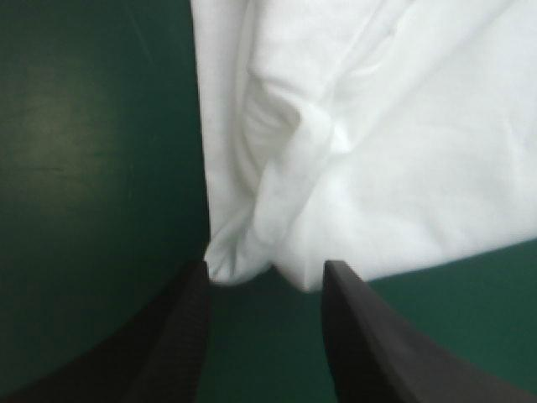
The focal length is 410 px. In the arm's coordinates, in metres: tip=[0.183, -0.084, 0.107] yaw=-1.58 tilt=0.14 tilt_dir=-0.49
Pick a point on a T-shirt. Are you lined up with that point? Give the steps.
T-shirt: at (361, 126)
Spot straight below the gripper: (266, 265)
Offset right in the picture ≈ 0.034 m
Offset up in the picture ≈ 0.043 m
Picture right, in the arm's axes = (cos(yaw), sin(yaw)) = (cos(-1.58), sin(-1.58)) = (-0.009, -1.000)
Picture up, in the arm's axes = (-sin(yaw), cos(yaw)) = (1.000, -0.009)
Move = offset right × picture right + offset up × picture up = 0.034 × (-0.009, -1.000) + 0.043 × (1.000, -0.009) = (0.043, -0.034) m
Goal = tip + move = (0.183, -0.084) + (0.043, -0.034) = (0.226, -0.118) m
Distance to move = √(0.043² + (-0.034)²) = 0.055 m
Lined up (within 0.02 m)? 0.055 ≥ 0.02, so no
